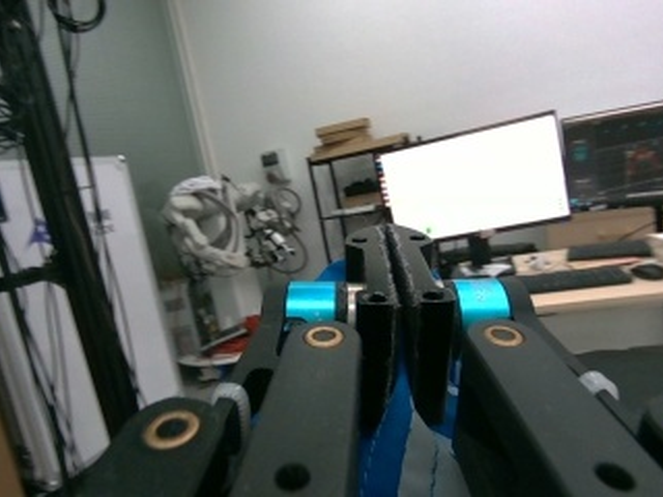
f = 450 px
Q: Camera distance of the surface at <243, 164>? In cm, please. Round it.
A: 360 centimetres
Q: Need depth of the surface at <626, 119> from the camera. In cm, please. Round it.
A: 144 centimetres
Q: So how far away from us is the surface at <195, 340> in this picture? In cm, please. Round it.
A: 295 centimetres
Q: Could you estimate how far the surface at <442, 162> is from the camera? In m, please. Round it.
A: 1.54 metres
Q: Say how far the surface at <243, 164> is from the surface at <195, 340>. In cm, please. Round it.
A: 144 centimetres
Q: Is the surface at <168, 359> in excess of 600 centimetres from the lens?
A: no
